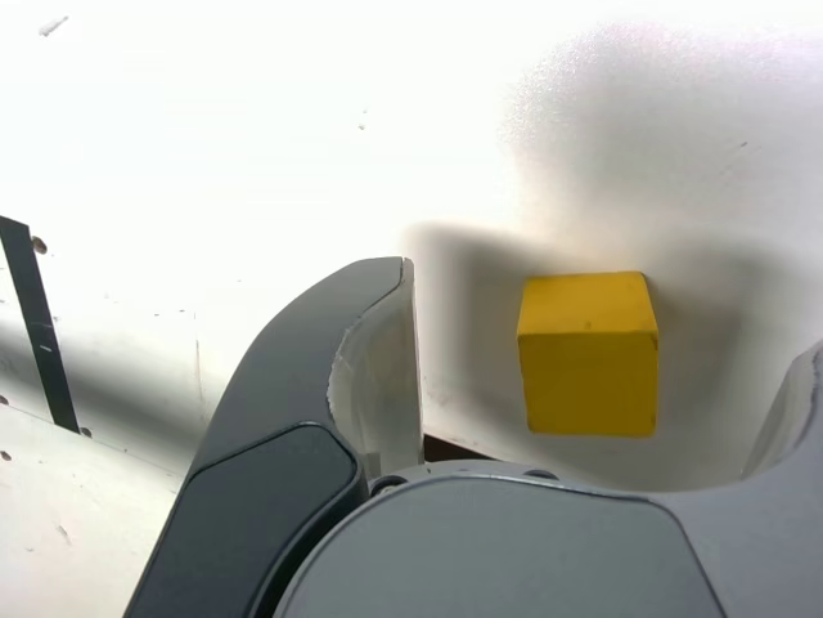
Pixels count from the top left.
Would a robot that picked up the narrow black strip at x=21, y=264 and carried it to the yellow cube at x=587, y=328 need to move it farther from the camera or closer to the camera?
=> Closer.
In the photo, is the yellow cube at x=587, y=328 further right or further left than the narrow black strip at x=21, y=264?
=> Right.
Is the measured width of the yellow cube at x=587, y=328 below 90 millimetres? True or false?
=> True.
